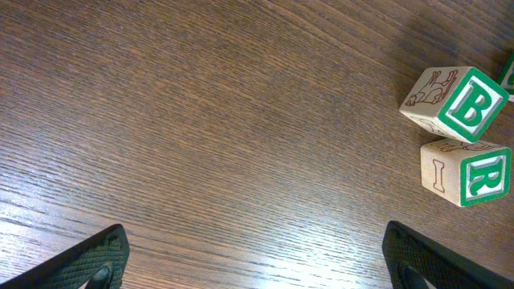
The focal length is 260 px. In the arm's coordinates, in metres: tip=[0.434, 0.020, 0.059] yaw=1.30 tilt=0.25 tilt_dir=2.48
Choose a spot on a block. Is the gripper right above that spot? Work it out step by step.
Block: at (455, 100)
Going straight down, the gripper lands at: (246, 176)
Gap right in the image: about 0.104 m
Gap up in the image: about 0.049 m
Image right, in the arm's axes = (cos(yaw), sin(yaw)) = (cos(1.30), sin(1.30)) = (0.267, 0.964)
Image up, in the arm's axes = (-sin(yaw), cos(yaw)) = (-0.964, 0.267)
Move = gap right * image right + gap up * image up = 0.104 * (0.267, 0.964) + 0.049 * (-0.964, 0.267) = (-0.019, 0.113) m
Target = tip + move = (0.434, 0.020) + (-0.019, 0.113) = (0.415, 0.133) m
Length of the move = sqrt((-0.019)^2 + 0.113^2) = 0.115 m
Lined up (within 0.02 m)? 0.115 >= 0.02, so no
